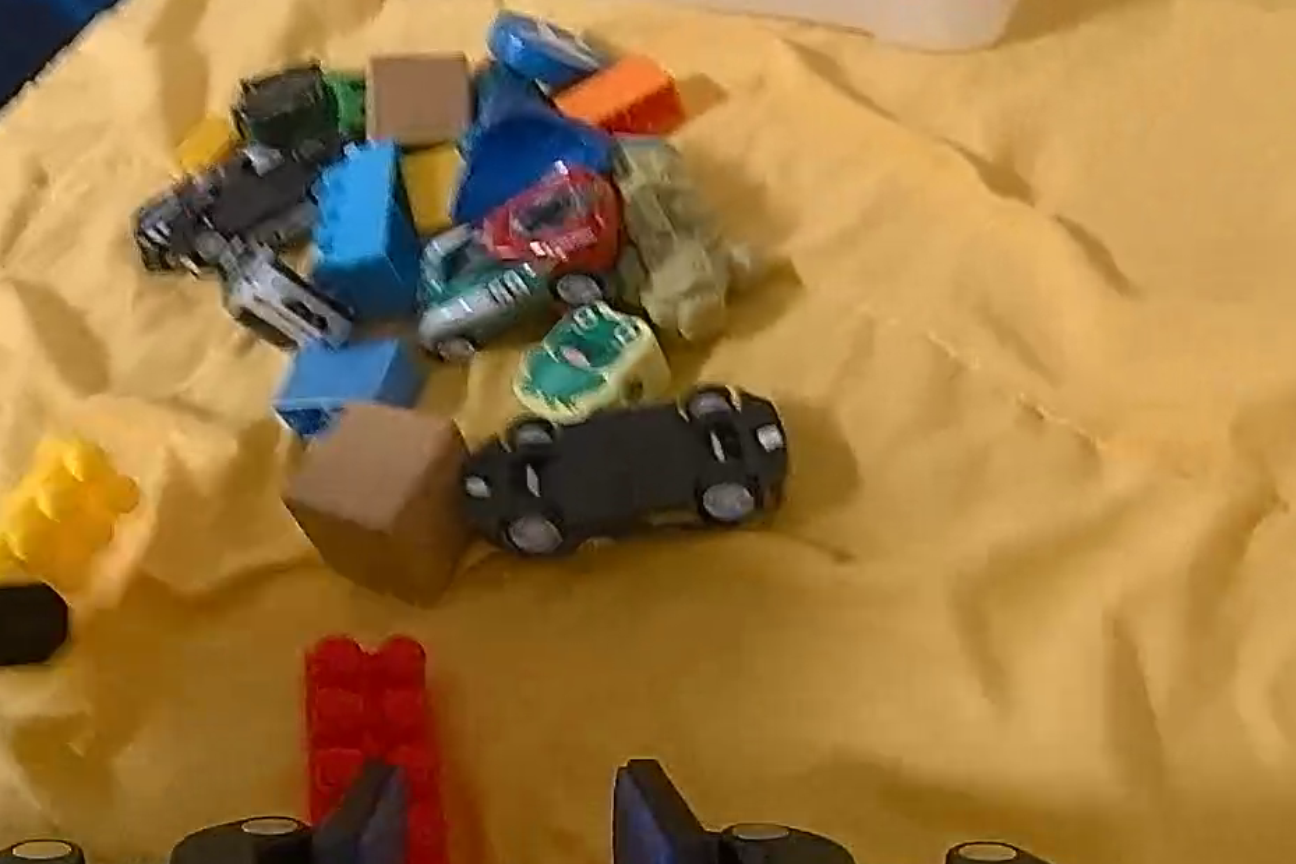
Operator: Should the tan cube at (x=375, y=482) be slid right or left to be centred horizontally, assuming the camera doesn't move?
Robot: right
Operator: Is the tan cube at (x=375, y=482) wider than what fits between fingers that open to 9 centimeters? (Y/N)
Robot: N
